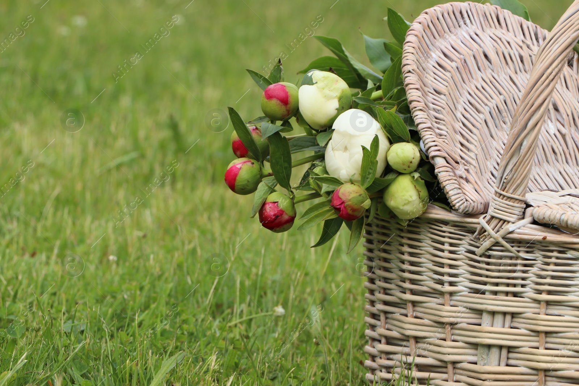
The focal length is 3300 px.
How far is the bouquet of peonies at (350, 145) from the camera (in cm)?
252.9
